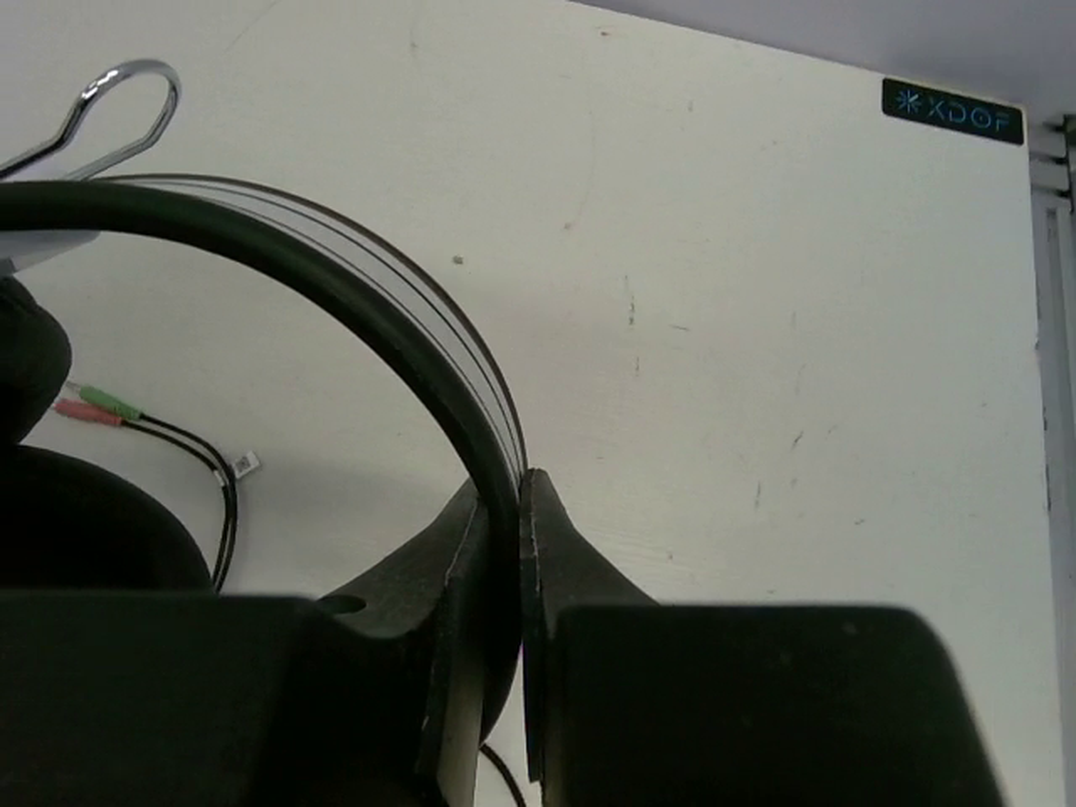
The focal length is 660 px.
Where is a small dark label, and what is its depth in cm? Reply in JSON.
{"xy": [954, 110], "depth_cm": 47.9}
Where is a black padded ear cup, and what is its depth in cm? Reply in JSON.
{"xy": [76, 538], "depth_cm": 15.8}
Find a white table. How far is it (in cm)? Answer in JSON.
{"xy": [757, 303], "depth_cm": 42.1}
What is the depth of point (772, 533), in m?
0.384
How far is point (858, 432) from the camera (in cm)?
40.6
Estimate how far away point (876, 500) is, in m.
0.396
